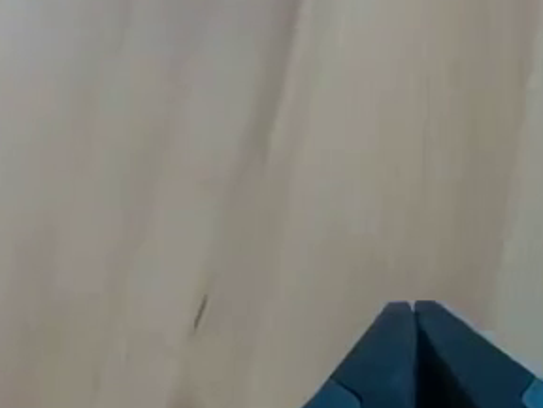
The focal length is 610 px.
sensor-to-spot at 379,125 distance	26.2 centimeters
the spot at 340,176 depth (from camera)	26.0 centimeters
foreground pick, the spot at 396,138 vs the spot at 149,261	the spot at 396,138
